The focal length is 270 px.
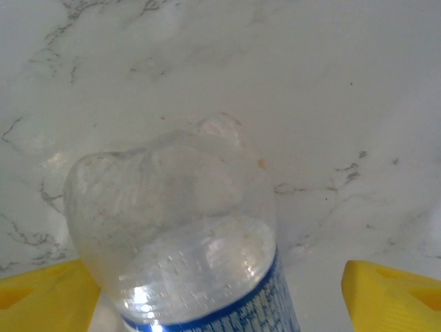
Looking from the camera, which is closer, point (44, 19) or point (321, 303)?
point (44, 19)

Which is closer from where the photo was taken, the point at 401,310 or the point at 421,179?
the point at 401,310

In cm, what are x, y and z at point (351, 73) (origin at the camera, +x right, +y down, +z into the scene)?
(5.4, -3.9, 11.1)

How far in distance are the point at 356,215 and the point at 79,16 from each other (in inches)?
5.75

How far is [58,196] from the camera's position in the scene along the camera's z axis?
0.406ft

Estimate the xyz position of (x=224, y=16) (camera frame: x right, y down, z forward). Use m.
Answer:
(0.002, -0.059, 0.106)

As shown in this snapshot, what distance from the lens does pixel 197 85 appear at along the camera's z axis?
0.112 m

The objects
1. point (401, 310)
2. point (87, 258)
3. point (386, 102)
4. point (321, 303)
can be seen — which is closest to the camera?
point (401, 310)

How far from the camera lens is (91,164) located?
0.381 ft

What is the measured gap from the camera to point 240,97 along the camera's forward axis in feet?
0.372

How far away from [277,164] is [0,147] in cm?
12.2

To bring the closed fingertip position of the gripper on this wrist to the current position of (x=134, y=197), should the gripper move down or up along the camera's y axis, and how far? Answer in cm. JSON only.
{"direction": "up", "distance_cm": 2.5}

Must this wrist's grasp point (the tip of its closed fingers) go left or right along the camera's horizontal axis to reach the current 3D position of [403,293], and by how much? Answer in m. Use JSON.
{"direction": "right", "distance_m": 0.045}

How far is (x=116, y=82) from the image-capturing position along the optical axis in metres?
0.112

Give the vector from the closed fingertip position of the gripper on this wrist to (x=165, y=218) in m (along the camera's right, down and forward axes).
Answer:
(-0.021, -0.018, 0.005)

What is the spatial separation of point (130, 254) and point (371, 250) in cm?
11.3

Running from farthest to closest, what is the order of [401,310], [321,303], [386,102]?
[321,303] > [386,102] > [401,310]

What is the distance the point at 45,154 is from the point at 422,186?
17.1 centimetres

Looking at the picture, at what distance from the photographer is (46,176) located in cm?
12.1

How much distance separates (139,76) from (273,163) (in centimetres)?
6.8

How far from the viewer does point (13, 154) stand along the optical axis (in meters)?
0.119

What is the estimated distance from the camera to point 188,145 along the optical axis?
0.384 ft

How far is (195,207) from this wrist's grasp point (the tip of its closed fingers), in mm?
28

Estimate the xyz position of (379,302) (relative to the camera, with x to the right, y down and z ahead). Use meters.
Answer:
(0.044, 0.036, 0.073)

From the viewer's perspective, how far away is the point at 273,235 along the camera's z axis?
0.127 m

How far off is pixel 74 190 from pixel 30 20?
0.226 ft

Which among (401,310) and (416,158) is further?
(416,158)
